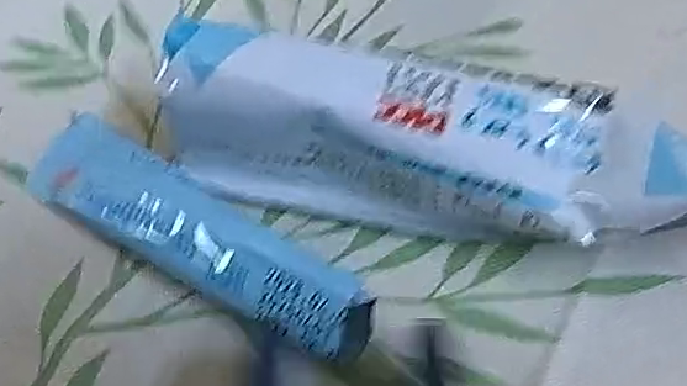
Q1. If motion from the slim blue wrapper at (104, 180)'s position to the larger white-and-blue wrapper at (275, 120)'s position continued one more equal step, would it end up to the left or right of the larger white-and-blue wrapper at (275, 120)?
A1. right

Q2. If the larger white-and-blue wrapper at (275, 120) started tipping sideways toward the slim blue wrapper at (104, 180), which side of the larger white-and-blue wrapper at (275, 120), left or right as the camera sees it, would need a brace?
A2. left

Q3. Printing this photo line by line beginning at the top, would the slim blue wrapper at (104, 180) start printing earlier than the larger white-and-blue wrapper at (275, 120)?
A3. no

